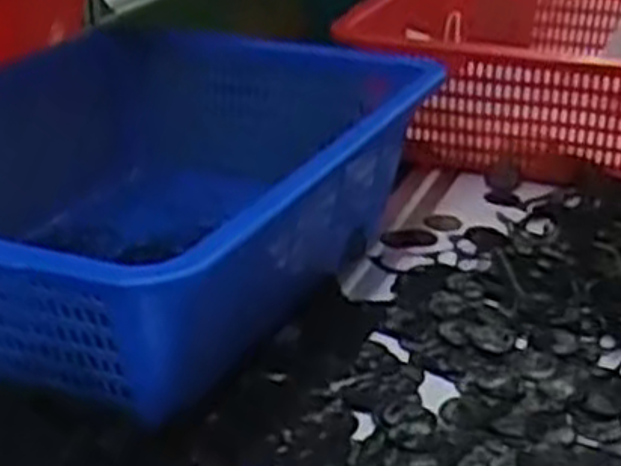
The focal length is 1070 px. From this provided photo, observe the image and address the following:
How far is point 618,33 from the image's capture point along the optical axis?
999mm

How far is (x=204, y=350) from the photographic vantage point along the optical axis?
574 millimetres

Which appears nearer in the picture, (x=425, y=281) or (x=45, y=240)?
(x=425, y=281)

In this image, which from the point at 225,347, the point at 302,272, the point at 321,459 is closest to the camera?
the point at 321,459

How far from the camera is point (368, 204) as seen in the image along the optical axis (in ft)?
2.51

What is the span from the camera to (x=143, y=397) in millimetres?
541

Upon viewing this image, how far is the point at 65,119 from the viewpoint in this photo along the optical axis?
806mm

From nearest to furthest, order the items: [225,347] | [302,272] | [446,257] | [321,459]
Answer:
[321,459] < [225,347] < [302,272] < [446,257]

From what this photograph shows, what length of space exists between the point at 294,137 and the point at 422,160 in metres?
0.12

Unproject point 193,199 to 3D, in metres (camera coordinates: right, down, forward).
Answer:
(-0.087, -0.025, 0.802)

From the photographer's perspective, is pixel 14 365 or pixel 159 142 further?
pixel 159 142

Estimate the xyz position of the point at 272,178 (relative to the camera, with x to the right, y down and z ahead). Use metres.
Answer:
(-0.030, -0.042, 0.827)

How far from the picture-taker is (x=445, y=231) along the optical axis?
77.4cm

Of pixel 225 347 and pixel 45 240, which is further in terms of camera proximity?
pixel 45 240

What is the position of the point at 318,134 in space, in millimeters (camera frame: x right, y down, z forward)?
(6, -73, 803)

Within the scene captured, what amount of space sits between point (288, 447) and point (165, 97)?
383mm

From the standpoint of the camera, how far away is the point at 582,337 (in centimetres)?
64.5

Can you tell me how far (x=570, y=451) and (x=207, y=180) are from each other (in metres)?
0.38

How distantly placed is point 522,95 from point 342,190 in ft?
0.55

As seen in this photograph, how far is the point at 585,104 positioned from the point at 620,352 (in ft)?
0.79

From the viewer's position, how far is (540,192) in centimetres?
83.2

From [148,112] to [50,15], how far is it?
14.08 inches

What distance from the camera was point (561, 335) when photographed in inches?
25.29
